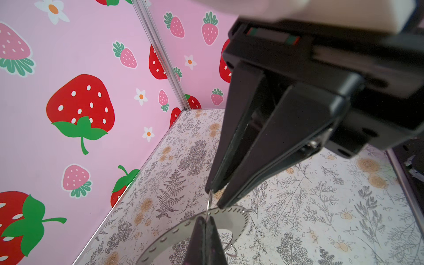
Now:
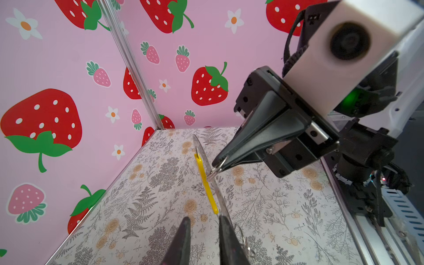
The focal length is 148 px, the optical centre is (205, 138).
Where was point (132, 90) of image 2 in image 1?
[157, 69]
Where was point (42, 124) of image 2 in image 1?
[80, 109]
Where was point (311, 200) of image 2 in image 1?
[368, 200]
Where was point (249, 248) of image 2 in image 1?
[285, 246]
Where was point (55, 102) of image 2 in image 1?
[88, 87]
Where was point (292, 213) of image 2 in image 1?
[341, 213]
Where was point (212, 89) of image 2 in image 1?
hidden
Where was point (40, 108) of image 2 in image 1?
[77, 95]
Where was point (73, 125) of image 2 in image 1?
[106, 109]
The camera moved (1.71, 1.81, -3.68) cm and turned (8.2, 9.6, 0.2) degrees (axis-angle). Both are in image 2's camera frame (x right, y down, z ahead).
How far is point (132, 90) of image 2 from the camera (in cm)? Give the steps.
Same point in image 1: (157, 69)
Lens distortion: small, but non-square pixels can throw off triangulation
Estimated depth ≈ 71.6 cm
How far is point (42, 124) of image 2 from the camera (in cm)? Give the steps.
Same point in image 1: (80, 109)
Lens distortion: small
Without the rotation = (80, 109) rotated by (-8.2, -9.6, -0.2) degrees = (33, 128)
Parallax in x = 33 - 42 = -9 px, too small to triangulate
Estimated depth ≈ 41.8 cm
